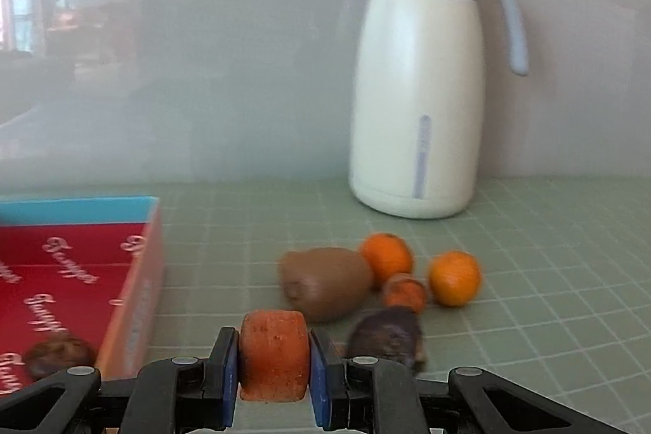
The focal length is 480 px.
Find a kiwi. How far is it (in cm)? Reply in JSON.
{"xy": [325, 284], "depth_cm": 28.9}
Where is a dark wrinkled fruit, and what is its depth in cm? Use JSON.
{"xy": [64, 349], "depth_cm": 23.8}
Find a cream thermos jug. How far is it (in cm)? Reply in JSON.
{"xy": [420, 69], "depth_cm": 38.8}
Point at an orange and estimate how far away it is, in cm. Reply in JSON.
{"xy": [455, 275], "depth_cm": 30.4}
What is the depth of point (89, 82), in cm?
51.6
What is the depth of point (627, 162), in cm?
55.1
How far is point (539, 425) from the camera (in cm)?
7.3
